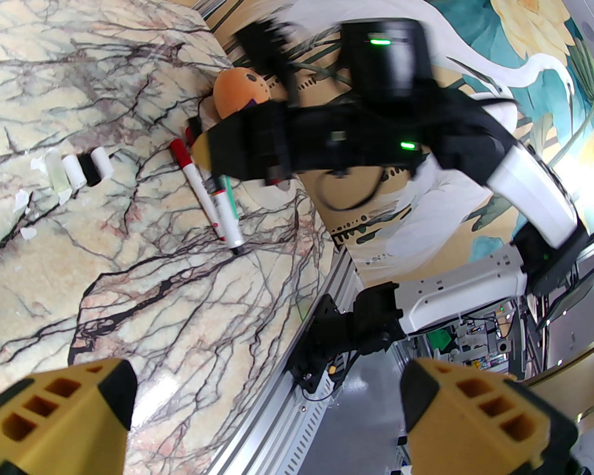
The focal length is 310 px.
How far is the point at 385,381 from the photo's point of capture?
0.649 metres

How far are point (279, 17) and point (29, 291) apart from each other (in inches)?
29.07

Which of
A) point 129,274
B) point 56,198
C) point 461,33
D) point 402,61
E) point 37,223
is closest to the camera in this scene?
point 402,61

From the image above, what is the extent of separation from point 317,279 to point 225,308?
0.255 m

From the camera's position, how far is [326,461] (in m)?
0.361

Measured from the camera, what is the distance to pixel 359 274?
0.758 m

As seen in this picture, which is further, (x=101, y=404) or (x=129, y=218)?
(x=129, y=218)

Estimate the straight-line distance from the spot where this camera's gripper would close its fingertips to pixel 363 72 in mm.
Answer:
192

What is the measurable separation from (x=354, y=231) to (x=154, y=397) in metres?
0.601

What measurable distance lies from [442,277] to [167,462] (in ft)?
1.271

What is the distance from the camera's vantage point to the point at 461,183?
0.590 m

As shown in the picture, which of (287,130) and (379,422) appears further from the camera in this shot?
(379,422)

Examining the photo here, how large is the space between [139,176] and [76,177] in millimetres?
88

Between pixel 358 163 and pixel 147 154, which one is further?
pixel 147 154

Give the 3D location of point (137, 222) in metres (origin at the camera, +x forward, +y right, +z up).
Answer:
(0.294, -0.135, 0.006)

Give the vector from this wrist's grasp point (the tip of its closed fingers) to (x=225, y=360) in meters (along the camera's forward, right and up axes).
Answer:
(0.222, -0.044, -0.099)

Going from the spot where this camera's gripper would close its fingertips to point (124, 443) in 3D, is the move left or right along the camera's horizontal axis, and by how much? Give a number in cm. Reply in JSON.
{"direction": "left", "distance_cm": 4.3}

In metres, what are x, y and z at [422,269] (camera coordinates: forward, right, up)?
(0.690, 0.375, -0.101)

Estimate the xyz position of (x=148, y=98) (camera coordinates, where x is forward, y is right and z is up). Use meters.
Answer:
(0.371, -0.167, 0.178)

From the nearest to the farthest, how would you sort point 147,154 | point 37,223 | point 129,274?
point 37,223 → point 129,274 → point 147,154

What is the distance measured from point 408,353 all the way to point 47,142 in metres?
1.067

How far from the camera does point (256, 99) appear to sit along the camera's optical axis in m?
0.450

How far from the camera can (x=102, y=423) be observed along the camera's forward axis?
0.210 feet

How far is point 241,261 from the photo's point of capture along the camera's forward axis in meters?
0.404

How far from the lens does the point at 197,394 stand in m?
0.265

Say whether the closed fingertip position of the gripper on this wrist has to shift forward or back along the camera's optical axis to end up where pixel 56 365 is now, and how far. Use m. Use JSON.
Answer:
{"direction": "forward", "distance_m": 0.079}

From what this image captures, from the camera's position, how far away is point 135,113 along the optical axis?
34.2 centimetres
